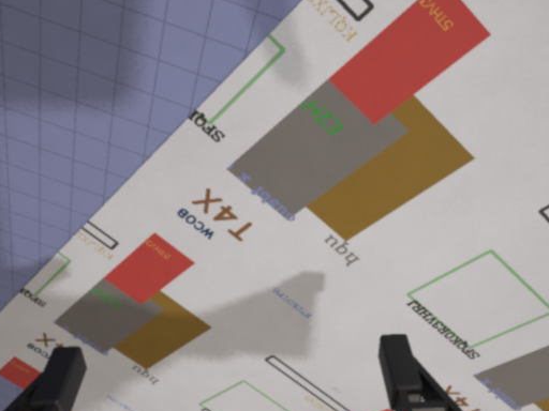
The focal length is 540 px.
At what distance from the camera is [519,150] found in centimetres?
11.5

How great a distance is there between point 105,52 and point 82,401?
0.16 m

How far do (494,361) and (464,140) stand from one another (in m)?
0.08

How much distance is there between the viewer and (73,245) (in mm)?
164

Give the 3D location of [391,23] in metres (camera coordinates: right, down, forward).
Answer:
(0.023, -0.036, 0.104)

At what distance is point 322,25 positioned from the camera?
10.7 centimetres

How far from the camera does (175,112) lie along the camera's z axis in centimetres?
12.8

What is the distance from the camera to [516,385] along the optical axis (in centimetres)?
16.3

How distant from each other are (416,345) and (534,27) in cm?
9.8

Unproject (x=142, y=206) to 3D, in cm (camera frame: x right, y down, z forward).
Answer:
(-3.6, 0.0, 14.8)

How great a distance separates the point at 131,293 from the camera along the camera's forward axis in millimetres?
172

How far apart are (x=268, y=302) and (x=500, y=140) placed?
0.08m

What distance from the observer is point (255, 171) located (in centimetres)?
13.3

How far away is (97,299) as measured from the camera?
0.18 m

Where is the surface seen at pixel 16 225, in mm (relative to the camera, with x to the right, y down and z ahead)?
(-77, 6, 164)

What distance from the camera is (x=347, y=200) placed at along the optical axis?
13.3 centimetres
